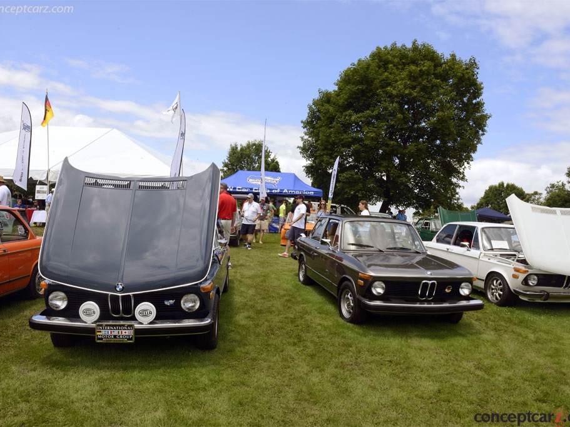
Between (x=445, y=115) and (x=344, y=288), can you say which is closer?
(x=344, y=288)

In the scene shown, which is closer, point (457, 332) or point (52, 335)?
point (52, 335)

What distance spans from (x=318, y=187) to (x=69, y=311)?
28.1 m

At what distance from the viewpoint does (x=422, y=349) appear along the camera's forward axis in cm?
475

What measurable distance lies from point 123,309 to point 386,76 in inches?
957

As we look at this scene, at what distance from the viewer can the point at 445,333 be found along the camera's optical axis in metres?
5.37

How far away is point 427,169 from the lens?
24867mm

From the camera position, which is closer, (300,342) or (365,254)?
(300,342)

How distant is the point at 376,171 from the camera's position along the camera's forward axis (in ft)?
84.2

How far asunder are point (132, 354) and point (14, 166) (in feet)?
52.8

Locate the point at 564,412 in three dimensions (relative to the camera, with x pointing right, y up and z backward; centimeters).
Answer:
(272, -194, -349)

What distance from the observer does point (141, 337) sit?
3.99 metres

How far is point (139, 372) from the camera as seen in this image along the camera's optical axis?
150 inches

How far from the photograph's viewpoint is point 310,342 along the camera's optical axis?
482 centimetres

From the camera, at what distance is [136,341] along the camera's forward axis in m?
4.57

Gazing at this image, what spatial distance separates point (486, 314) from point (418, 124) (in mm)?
20595

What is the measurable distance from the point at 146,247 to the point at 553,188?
1955 inches

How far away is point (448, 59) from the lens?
24751 mm

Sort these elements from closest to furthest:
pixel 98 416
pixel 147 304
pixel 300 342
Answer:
pixel 98 416 → pixel 147 304 → pixel 300 342

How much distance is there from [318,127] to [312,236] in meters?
20.8

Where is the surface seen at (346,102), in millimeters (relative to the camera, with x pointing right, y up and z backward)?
(4373, 7785, -25482)

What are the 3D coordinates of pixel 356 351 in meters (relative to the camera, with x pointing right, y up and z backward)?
(0.92, -1.74, -4.59)

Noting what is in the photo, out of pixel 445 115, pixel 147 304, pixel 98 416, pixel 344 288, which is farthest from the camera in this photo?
pixel 445 115
